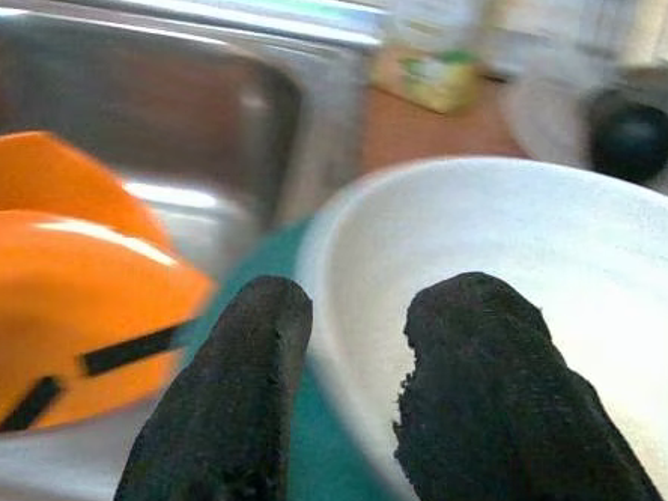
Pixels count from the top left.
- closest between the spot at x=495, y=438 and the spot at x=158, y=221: spot at x=495, y=438
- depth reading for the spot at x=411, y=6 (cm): 40.5
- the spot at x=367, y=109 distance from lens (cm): 42.0
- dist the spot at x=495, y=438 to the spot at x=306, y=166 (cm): 28.0
